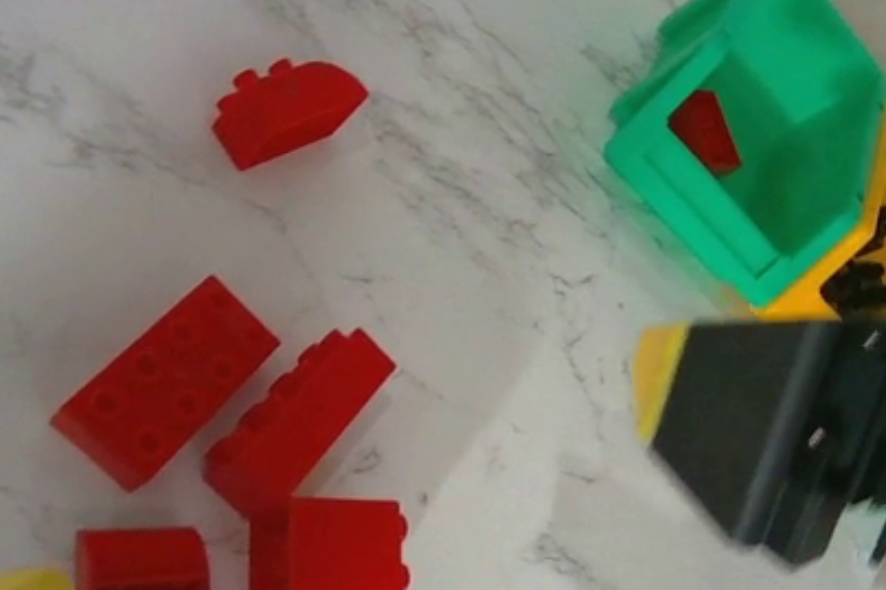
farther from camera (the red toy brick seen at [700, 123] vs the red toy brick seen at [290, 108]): The red toy brick seen at [700, 123]
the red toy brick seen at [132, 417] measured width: 3.0 cm
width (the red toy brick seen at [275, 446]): 2.6 cm
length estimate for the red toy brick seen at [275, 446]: 6.8 cm
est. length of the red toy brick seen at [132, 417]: 6.4 cm
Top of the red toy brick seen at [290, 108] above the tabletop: 3.2 cm
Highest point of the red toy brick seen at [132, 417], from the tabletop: 2.3 cm
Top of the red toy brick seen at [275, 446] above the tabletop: 3.1 cm
